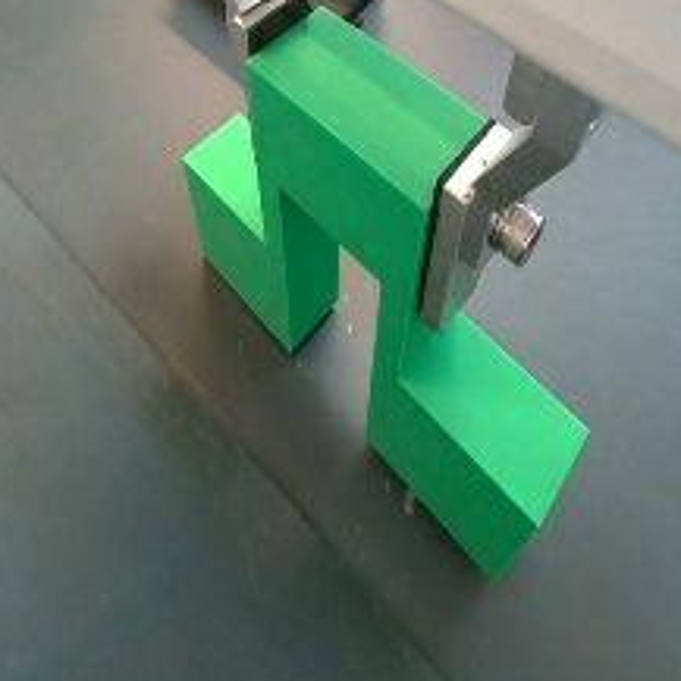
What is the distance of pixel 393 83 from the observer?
0.128 m

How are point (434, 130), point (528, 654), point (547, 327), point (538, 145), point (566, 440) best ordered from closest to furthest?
1. point (538, 145)
2. point (434, 130)
3. point (566, 440)
4. point (528, 654)
5. point (547, 327)

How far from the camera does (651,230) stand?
252 mm

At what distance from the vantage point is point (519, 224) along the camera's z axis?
0.350 ft

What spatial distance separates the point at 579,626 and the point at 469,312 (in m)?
0.103

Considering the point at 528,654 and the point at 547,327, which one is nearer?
the point at 528,654

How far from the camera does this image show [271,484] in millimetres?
179

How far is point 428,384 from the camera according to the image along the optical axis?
15.2 centimetres

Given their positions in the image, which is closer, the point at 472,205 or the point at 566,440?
the point at 472,205

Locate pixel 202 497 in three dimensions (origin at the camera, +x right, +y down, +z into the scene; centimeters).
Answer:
(-4.4, 3.8, 15.7)

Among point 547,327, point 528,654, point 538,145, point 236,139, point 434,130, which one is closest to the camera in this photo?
point 538,145

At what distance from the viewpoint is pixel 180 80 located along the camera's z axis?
276mm

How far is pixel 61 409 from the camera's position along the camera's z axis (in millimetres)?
150

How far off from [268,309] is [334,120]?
0.094 meters

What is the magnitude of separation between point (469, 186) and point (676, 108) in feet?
0.151

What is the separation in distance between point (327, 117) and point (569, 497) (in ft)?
0.491

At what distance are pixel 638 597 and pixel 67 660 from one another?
0.187 metres

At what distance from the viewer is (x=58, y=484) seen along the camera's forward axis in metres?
0.132

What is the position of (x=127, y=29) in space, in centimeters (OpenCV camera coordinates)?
(-13.1, -14.4, 29.1)

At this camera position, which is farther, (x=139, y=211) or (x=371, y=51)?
(x=139, y=211)

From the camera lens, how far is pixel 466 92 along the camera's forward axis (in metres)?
0.284

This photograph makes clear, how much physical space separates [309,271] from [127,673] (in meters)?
0.117

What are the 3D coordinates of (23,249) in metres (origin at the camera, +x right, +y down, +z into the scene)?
(-0.132, -0.028, 0.199)
